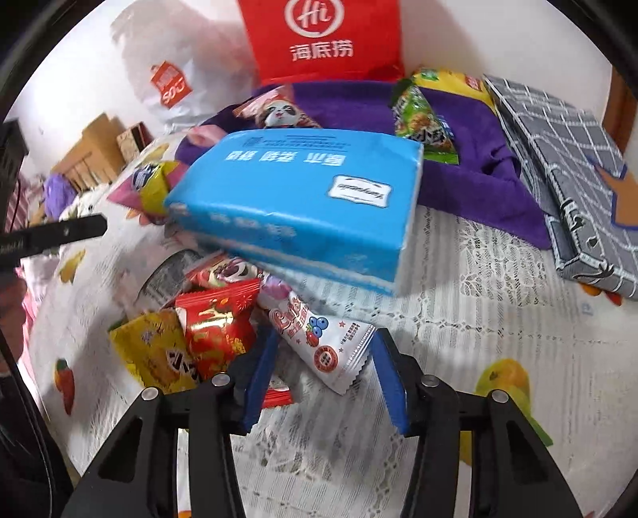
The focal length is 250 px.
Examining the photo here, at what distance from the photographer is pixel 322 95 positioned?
0.295 m

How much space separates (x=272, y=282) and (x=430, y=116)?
0.181 m

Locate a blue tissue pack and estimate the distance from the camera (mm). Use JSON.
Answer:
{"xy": [295, 199], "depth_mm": 110}

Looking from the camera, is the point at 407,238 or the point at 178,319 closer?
the point at 407,238

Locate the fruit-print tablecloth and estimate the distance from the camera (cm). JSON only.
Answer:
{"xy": [478, 318], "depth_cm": 12.3}

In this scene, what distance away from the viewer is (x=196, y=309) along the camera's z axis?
0.117 meters

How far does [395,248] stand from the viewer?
0.308 ft

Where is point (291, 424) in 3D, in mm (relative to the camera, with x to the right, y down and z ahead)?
(-16, 78, 106)

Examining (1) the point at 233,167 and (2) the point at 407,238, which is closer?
(2) the point at 407,238

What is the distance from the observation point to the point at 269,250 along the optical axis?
0.457 feet

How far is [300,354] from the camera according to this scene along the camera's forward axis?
0.121 m

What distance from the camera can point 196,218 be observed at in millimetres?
137

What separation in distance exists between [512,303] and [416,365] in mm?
95

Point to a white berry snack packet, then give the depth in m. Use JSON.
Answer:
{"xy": [323, 343], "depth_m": 0.120}

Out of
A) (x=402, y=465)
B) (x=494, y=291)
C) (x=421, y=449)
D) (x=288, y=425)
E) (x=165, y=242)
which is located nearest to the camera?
(x=421, y=449)

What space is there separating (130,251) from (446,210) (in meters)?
0.302

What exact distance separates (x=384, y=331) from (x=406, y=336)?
0.024 meters

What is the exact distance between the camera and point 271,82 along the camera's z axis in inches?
12.17

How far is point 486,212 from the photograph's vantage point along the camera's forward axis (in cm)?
14.8

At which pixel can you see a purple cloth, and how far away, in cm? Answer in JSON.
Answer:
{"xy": [471, 179], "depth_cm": 13.7}

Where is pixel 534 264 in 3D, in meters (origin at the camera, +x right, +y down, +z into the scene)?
(0.154, -0.005, 0.131)
